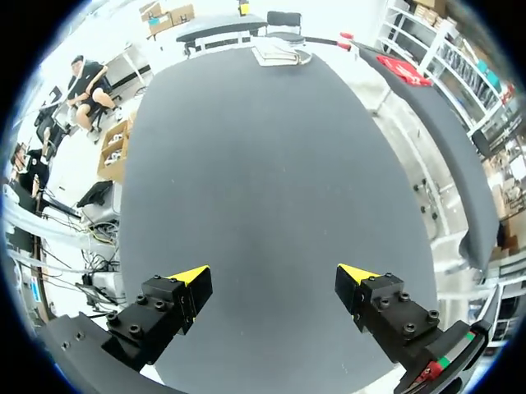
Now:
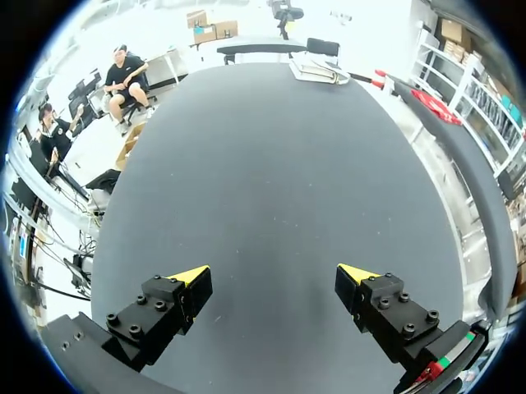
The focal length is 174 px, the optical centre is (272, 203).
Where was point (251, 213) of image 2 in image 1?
[242, 200]
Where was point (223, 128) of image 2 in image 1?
[203, 129]
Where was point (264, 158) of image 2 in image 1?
[243, 152]
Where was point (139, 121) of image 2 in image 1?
[109, 125]
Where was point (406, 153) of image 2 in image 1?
[367, 126]
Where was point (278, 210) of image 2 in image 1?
[261, 194]
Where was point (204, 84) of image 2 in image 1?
[173, 84]
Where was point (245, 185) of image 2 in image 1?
[232, 178]
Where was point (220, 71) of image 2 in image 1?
[185, 66]
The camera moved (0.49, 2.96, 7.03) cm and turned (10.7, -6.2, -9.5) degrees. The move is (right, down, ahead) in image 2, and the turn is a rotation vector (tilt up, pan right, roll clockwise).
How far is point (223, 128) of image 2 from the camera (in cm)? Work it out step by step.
Match in image 1: (203, 129)
Lens distortion: too large to triangulate
Depth ≈ 31.0 cm
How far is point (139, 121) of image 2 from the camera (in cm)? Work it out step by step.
Match in image 1: (109, 125)
Lens distortion: too large to triangulate
Depth ≈ 161.4 cm
